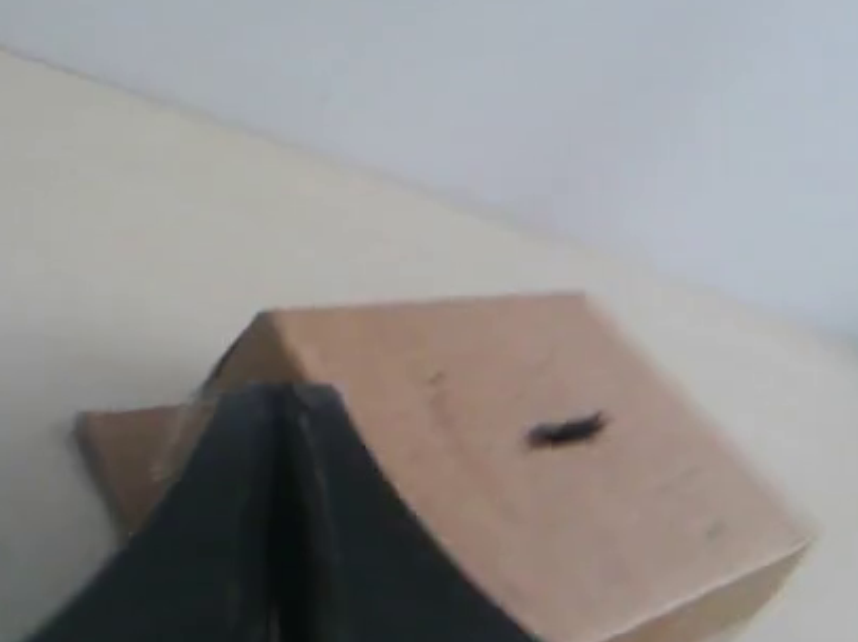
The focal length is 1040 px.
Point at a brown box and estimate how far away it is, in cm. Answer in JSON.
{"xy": [635, 539], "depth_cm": 31.8}
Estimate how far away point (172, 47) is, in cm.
67.9
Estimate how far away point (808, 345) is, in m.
0.851
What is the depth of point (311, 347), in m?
0.324
